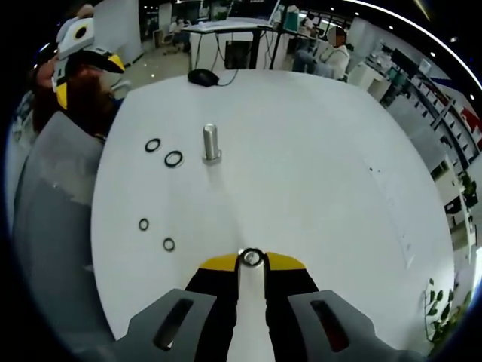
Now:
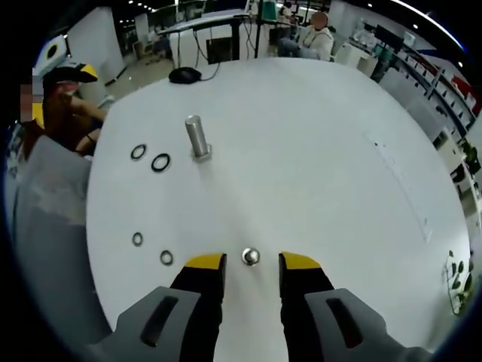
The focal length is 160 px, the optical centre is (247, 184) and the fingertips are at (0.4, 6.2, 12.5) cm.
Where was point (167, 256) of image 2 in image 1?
[169, 243]
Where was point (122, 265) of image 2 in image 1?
[124, 247]
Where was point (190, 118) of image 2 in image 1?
[208, 126]
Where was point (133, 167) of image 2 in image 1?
[146, 159]
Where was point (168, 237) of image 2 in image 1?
[172, 226]
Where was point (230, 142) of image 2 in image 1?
[238, 151]
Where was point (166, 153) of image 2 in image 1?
[179, 151]
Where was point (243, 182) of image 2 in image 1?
[246, 188]
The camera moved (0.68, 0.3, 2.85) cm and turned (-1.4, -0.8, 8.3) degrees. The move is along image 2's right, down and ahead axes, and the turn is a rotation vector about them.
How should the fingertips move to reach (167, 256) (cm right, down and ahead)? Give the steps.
Same point in image 1: (169, 243)
Lens distortion: too large to triangulate
Depth ≈ 15.9 cm
Right of the camera ≈ -9.6 cm
Down from the camera ≈ 8.6 cm
Offset = (right, down, depth) − fingertips = (-9.6, 8.6, 15.9) − (0.4, 6.2, 12.5) = (-10.0, 2.4, 3.4) cm
Between the fingers? no
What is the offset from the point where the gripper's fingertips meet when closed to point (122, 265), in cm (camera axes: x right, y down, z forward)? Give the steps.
Same point in image 1: (124, 247)
Lens distortion: too large to triangulate
Depth ≈ 14.4 cm
Right of the camera ≈ -16.8 cm
Down from the camera ≈ 11.0 cm
Offset = (right, down, depth) − fingertips = (-16.8, 11.0, 14.4) − (0.4, 6.2, 12.5) = (-17.2, 4.8, 1.9) cm
Between the fingers? no
